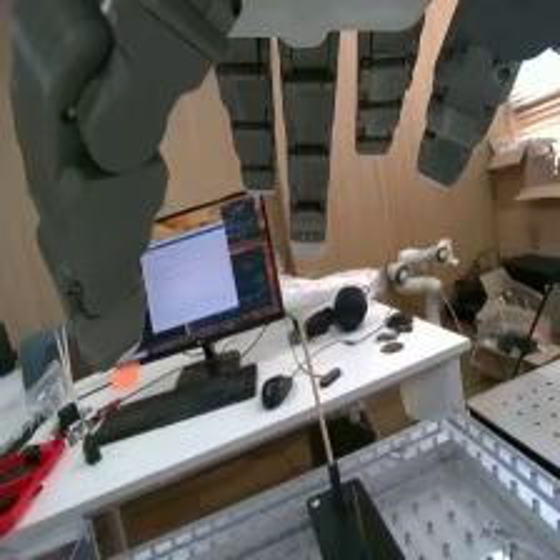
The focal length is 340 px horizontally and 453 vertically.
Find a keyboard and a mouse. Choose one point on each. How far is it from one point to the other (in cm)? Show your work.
Keyboard: at (186, 401), depth: about 90.3 cm
Mouse: at (276, 391), depth: about 78.9 cm
Offset in the image plane: about 24.5 cm
Depth offset = 90.3 - 78.9 = 11.4 cm
Straight-line distance = sqrt(offset in the image plane^2 + depth offset^2) = sqrt(24.5^2 + 11.4^2) = 27.0 cm
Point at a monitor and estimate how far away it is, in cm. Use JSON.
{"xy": [208, 271], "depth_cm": 105.6}
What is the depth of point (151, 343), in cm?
104.6
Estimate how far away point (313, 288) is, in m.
1.154
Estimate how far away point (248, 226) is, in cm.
106.3
